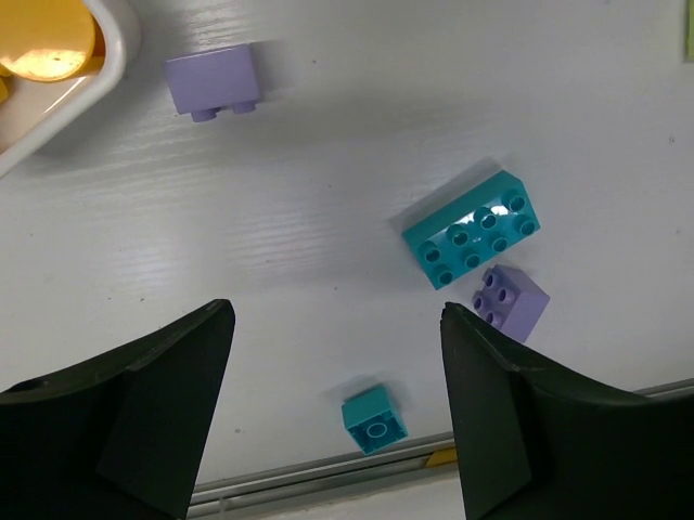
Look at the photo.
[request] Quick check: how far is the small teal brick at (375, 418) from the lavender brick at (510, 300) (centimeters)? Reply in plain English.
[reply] The segment joining the small teal brick at (375, 418) and the lavender brick at (510, 300) has a length of 11.2 cm.
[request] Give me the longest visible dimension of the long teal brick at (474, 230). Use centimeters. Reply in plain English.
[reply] From one end to the other, the long teal brick at (474, 230) is roughly 6.3 cm.
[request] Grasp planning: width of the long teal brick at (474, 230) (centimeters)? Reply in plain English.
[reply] To fit around the long teal brick at (474, 230), the fingers should spread 3.6 cm.
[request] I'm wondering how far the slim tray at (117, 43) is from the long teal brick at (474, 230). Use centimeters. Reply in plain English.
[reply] The distance from the long teal brick at (474, 230) to the slim tray is 16.6 cm.
